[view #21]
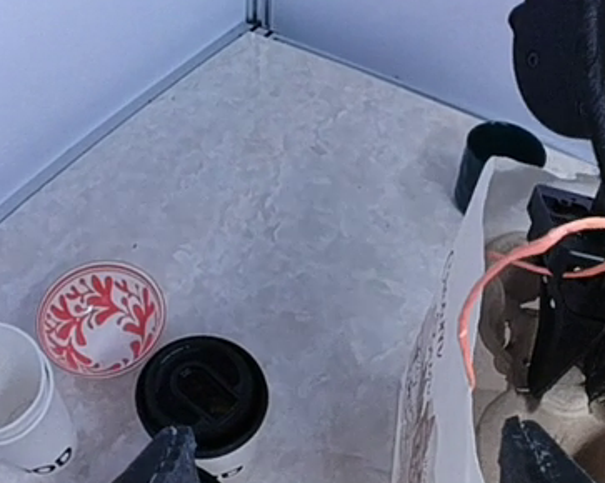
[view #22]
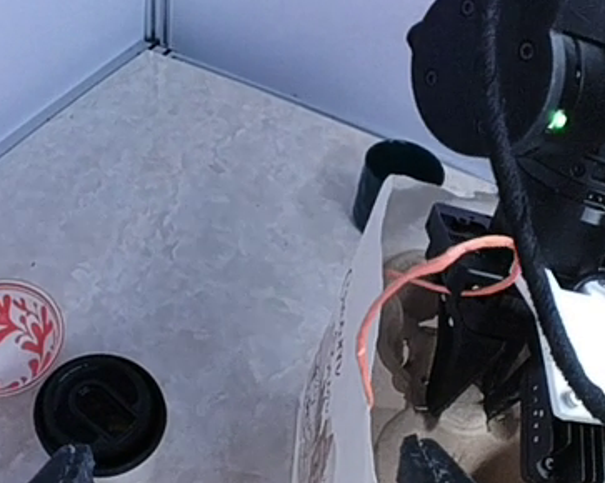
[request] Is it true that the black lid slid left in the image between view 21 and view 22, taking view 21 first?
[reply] yes
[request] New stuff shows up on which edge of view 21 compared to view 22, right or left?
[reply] left
